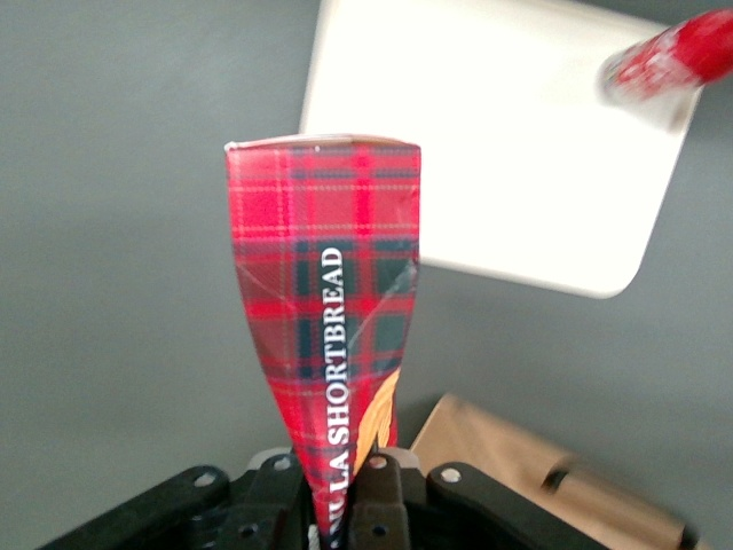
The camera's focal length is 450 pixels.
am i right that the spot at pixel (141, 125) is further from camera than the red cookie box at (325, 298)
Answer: Yep.
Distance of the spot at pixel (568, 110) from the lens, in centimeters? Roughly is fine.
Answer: Roughly 44 cm.
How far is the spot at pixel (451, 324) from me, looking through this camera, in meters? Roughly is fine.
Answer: Roughly 0.49 m.
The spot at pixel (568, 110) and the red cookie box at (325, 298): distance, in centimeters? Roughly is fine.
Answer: Roughly 44 cm.
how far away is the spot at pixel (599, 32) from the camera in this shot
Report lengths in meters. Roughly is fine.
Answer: Roughly 0.43 m.
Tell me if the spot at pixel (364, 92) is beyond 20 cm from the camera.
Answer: Yep.
